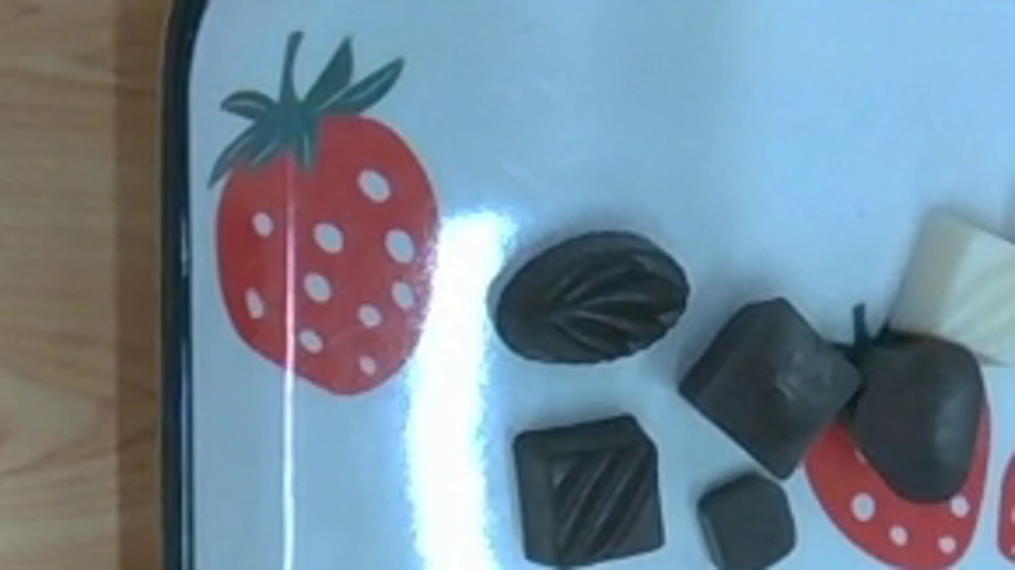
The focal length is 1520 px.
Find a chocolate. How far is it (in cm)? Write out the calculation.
Position in the image: (593, 295)
Endpoints: (498, 297), (687, 297)
Span in pixels = 687 - 498 = 189 px
Physical span: about 3.6 cm
Distance = focal length * physical span / span in pixels = 1520 * 3.6 / 189 = 29.0 cm
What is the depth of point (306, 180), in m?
0.273
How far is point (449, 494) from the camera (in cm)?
29.8
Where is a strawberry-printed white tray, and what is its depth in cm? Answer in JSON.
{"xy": [533, 36], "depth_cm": 27.9}
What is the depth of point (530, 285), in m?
0.286
